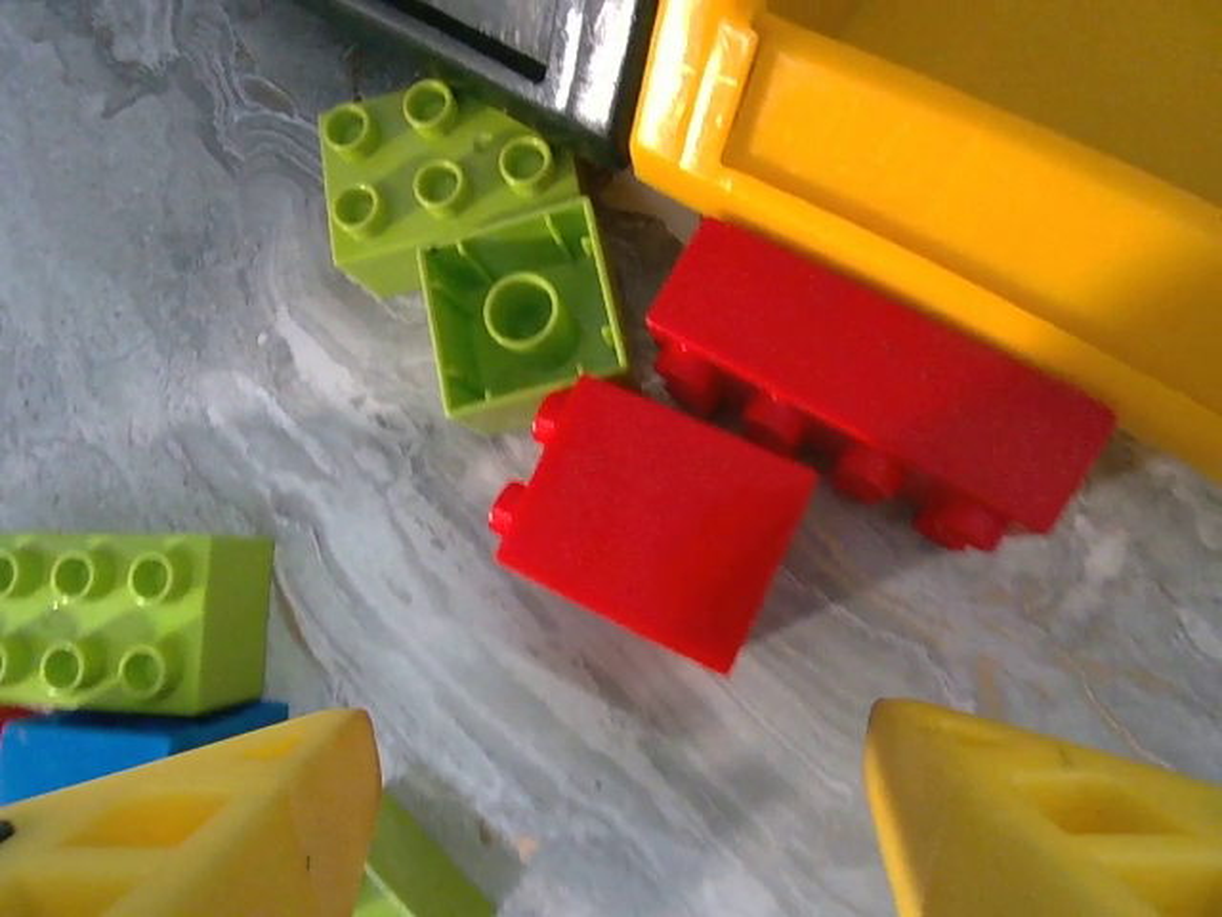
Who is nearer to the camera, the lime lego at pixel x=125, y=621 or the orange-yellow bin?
The orange-yellow bin.
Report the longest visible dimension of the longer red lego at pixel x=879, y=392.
6.4 centimetres.
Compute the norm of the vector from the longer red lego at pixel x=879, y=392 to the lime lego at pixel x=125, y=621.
13.5 centimetres.
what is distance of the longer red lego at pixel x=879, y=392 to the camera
10.5 centimetres.
